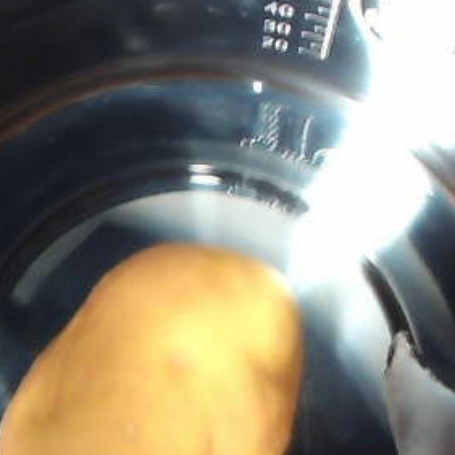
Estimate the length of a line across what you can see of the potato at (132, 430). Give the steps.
True size: about 6.2 cm
Endpoints: (4, 413), (286, 451)
Size in pixels = sqrt((286 - 4)^2 + (451 - 413)^2) = 285 px
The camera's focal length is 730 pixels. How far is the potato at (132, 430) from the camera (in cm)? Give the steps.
Depth = focal length * true size / size in pixels = 730 * 6.2 / 285 = 15.9 cm
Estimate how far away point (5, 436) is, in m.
0.164
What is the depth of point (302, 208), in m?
0.211
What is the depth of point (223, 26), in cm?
18.2
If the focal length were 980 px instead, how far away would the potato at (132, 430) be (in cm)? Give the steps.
Depth = focal length * true size / size in pixels = 980 * 6.2 / 285 = 21.3 cm
